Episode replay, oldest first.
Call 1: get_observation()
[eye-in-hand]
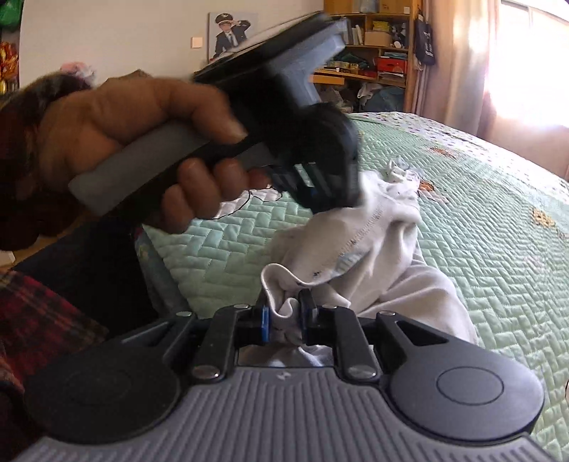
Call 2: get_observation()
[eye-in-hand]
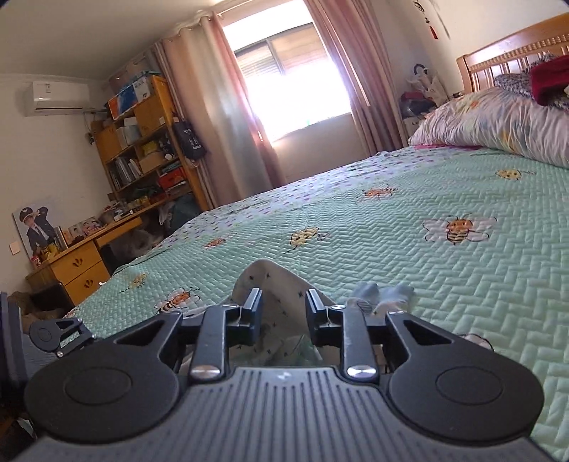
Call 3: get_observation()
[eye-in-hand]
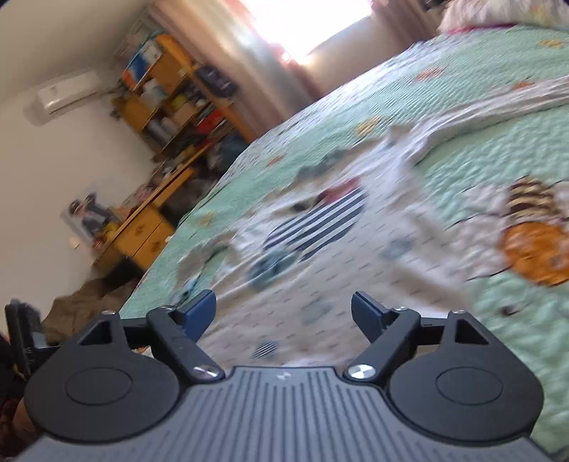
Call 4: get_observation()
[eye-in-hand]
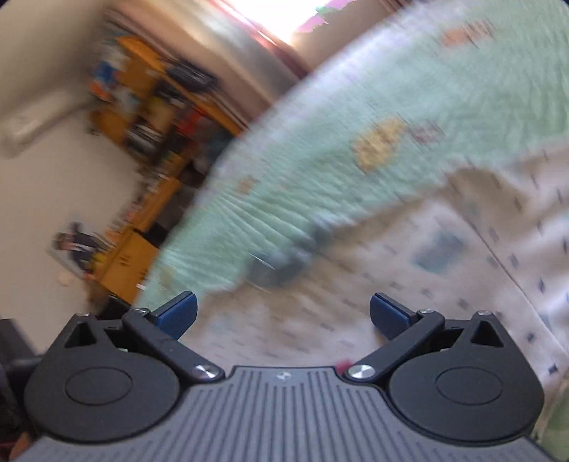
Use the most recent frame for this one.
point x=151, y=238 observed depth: 1.55m
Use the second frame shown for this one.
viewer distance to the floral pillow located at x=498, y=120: 0.60m
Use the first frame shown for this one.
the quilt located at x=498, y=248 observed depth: 0.28m
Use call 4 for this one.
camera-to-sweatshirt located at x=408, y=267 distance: 0.16m
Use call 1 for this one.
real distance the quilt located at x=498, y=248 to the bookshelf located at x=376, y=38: 2.40m
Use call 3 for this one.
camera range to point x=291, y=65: 2.06m
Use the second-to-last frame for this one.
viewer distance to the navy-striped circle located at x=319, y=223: 0.37m
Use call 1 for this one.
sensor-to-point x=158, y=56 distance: 1.33m
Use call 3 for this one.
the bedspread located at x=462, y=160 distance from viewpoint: 0.26m
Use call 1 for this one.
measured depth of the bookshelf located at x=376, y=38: 1.83m
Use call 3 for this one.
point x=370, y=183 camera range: 0.36m
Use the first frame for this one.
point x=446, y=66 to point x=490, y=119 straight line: 0.61m
